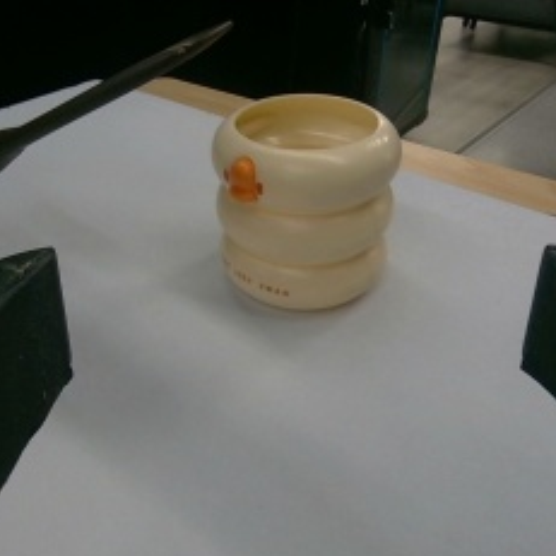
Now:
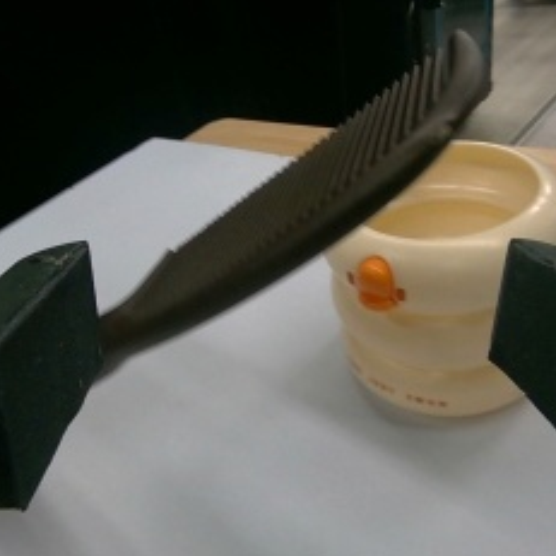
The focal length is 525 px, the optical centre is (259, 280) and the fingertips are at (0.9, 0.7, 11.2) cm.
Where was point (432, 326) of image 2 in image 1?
[282, 222]
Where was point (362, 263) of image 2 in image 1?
[235, 161]
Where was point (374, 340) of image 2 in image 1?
[239, 232]
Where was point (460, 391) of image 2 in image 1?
[301, 283]
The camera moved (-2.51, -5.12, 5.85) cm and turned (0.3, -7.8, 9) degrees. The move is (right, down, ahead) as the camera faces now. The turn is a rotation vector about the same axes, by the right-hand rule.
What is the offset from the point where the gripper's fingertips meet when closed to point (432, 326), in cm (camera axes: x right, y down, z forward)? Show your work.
Same point in image 1: (282, 222)
Lens distortion: small
Corrected for the turn = (282, 222) rotated by (-0.3, 7.8, -9) degrees = (345, 215)
Parallax in y = 215 - 326 = -111 px
Pixels from centre = 215 - 280 = -65 px
Depth = (focal length * move down - pixels from centre * move ahead) / parallax = (525 * (-5.12) - (-65) * 5.85) / (-111) = (-2688 - (-380.25)) / (-111) = -2307.75 / (-111) = 20.8 cm
Right of the camera = (x - centre x) * depth / focal length = (432 - 259) * 20.8 / 525 = 6.9 cm
Down from the camera = (y - centre y) * depth / focal length = (326 - 280) * 20.8 / 525 = 1.8 cm
Offset = (right, down, depth) - fingertips = (6.9, 1.8, 20.8) - (0.9, 0.7, 11.2) = (6.0, 1.1, 9.6) cm
Would the fingertips close on that exact spot? no
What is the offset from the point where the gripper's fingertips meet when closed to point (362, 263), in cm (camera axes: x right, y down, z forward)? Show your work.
Same point in image 1: (235, 161)
Lens distortion: small
Corrected for the turn = (235, 161) rotated by (-0.3, 7.8, -9) degrees = (288, 163)
Parallax in y = 163 - 263 = -100 px
Pixels from centre = 163 - 280 = -117 px
Depth = (focal length * move down - pixels from centre * move ahead) / parallax = (525 * (-5.12) - (-117) * 5.85) / (-100) = (-2688 - (-684.45)) / (-100) = -2003.55 / (-100) = 20.0 cm
Right of the camera = (x - centre x) * depth / focal length = (362 - 259) * 20.0 / 525 = 3.9 cm
Down from the camera = (y - centre y) * depth / focal length = (263 - 280) * 20.0 / 525 = -0.6 cm
Offset = (right, down, depth) - fingertips = (3.9, -0.6, 20.0) - (0.9, 0.7, 11.2) = (3.0, -1.3, 8.8) cm
Would the fingertips close on that exact spot? no
